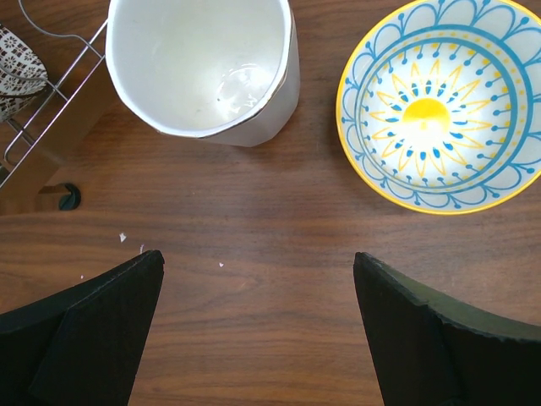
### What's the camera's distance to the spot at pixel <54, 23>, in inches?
Its depth is about 10.6 inches.

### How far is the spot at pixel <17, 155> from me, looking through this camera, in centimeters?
Its depth is about 27.5 centimeters.

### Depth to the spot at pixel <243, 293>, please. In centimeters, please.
Close to 26.5 centimeters.

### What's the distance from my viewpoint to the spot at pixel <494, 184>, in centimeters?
Approximately 18.7 centimeters.

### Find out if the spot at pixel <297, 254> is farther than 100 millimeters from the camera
yep

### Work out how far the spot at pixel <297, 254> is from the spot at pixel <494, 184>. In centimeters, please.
approx 13.8 centimeters

